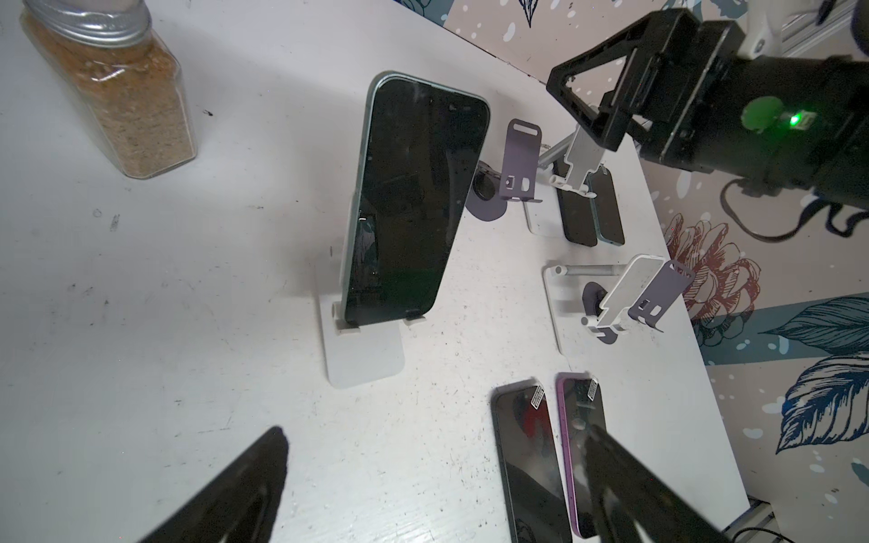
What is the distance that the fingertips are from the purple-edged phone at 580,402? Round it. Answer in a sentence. That's about 13 inches.
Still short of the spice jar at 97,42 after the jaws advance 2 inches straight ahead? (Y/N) Y
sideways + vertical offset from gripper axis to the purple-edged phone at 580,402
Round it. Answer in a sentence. In the gripper's own frame, pointing the fingers straight at the purple-edged phone at 580,402 calls for a shift of 7 inches right and 8 inches down.
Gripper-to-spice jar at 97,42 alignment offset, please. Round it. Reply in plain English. 6 inches left and 4 inches up to line up with the spice jar at 97,42.
